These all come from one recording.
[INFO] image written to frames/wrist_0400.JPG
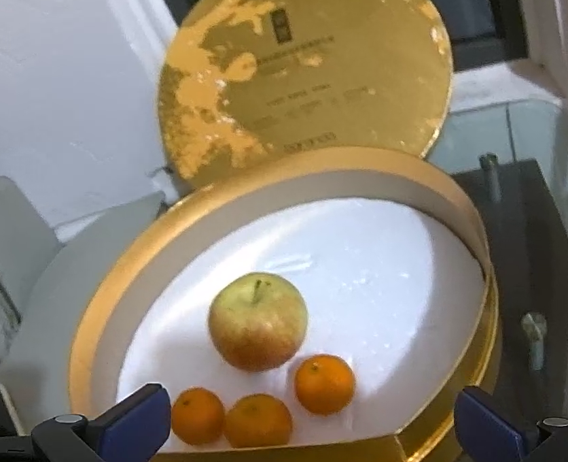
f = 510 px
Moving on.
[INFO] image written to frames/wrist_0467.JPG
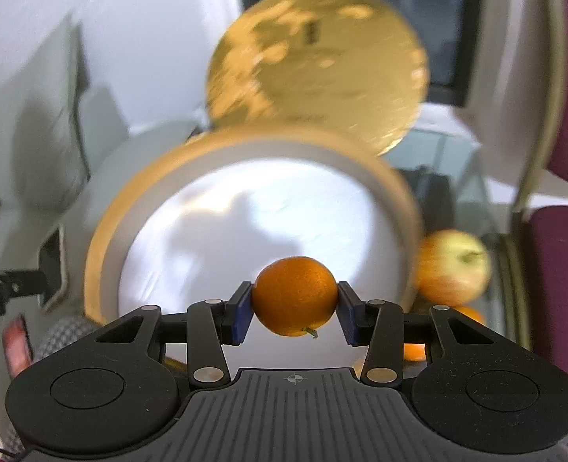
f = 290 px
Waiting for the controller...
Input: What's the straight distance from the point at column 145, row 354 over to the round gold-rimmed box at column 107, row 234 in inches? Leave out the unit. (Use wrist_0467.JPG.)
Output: 13.1
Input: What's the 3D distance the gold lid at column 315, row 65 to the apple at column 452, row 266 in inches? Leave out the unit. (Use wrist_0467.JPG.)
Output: 14.1
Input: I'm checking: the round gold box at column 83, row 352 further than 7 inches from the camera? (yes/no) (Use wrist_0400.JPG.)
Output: yes
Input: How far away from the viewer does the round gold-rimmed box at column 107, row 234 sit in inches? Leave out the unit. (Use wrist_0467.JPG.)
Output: 13.1
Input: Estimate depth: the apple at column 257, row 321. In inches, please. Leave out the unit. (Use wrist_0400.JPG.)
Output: 14.6
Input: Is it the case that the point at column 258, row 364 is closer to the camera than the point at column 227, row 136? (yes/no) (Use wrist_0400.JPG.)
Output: yes
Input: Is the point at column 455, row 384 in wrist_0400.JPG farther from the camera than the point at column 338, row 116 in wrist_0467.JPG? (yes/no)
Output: no
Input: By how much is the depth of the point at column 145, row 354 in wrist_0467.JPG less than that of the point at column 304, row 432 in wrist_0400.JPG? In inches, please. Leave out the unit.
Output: 11.3
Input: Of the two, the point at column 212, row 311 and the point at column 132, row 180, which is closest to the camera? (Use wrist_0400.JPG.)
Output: point at column 212, row 311
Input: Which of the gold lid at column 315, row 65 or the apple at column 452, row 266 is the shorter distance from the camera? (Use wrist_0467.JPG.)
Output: apple
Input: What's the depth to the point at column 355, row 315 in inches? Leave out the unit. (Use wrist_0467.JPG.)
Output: 4.0
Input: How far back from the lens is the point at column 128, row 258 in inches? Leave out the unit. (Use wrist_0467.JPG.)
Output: 14.6
